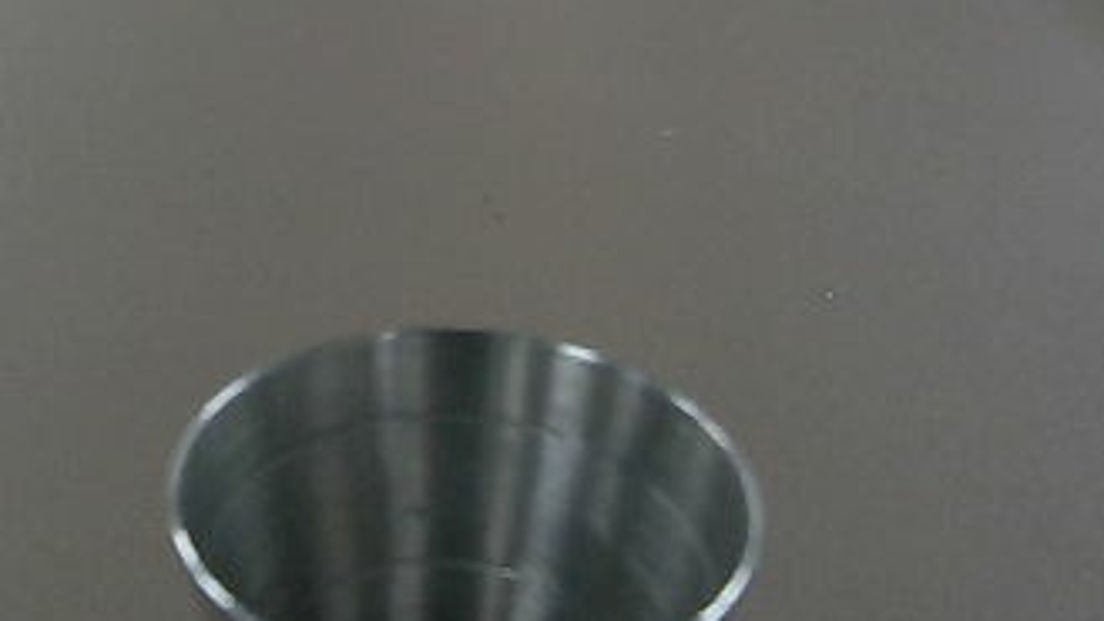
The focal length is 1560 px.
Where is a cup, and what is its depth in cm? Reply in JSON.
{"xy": [464, 545], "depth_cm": 15.0}
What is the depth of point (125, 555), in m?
0.29
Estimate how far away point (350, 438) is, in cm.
14.6
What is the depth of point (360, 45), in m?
0.52
